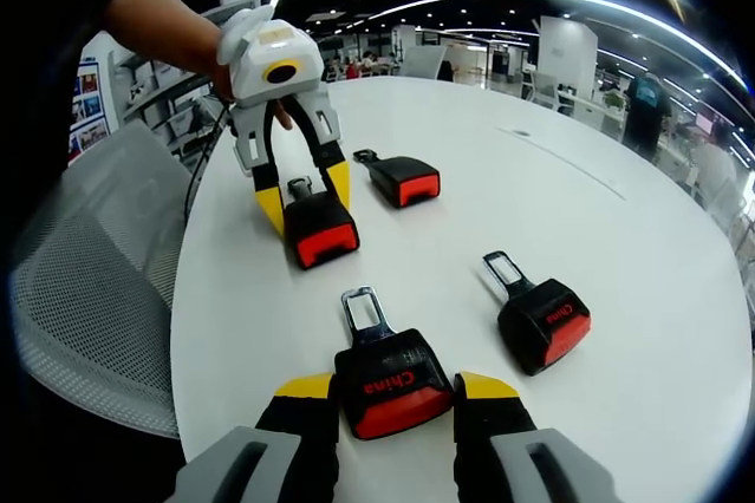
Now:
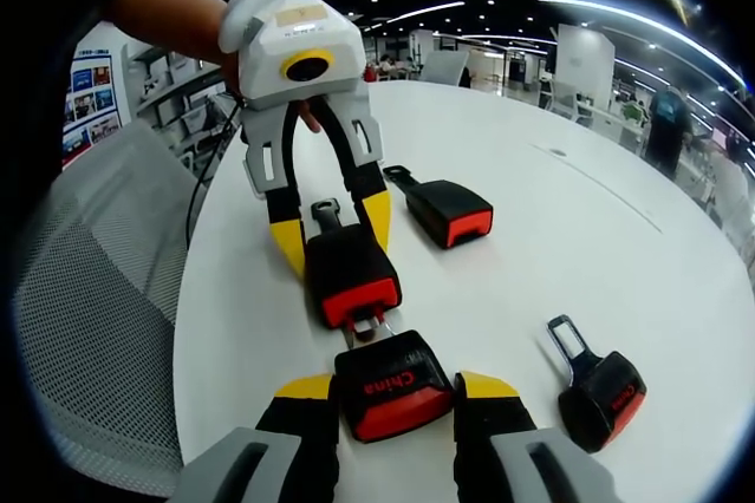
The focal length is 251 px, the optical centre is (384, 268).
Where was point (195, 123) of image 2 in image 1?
[181, 126]
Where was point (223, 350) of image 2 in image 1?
[215, 295]
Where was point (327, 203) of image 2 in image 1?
[301, 179]
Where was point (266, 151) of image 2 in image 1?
[251, 139]
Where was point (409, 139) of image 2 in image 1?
[380, 128]
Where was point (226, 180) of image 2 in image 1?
[216, 171]
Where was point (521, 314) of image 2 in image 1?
[463, 254]
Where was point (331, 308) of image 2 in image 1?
[304, 250]
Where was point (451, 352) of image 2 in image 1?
[398, 281]
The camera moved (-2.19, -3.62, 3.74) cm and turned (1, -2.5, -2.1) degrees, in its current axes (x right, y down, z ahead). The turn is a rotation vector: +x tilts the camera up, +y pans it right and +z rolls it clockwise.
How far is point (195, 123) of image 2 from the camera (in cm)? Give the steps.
Same point in image 1: (181, 126)
Lens distortion: too large to triangulate
Depth by eye ≈ 139.9 cm
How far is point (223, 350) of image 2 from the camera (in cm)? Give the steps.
Same point in image 1: (215, 295)
Lens distortion: too large to triangulate
Depth by eye ≈ 14.1 cm
